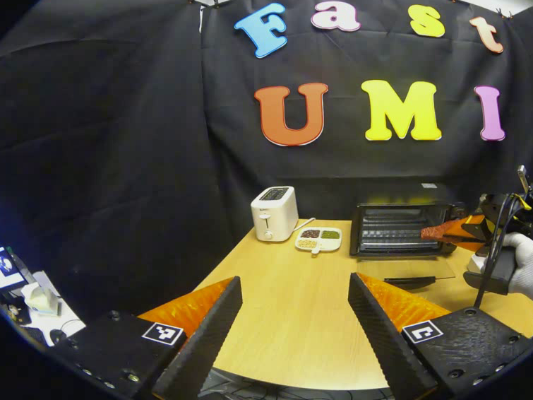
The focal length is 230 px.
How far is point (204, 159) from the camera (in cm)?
89.4
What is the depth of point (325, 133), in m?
0.88
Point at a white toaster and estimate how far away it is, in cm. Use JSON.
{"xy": [274, 213], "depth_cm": 69.7}
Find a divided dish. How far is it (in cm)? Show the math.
Position in the image: (319, 238)
Edge pixels: (296, 240), (341, 240)
Size in the image = 341 - 296 = 45 px
Actual size: about 14.8 cm
Distance = focal length * actual size / size in the image = 230 * 14.8 / 45 = 75.6 cm
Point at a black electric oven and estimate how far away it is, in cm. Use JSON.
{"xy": [402, 227], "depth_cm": 67.1}
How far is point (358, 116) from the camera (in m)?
0.84
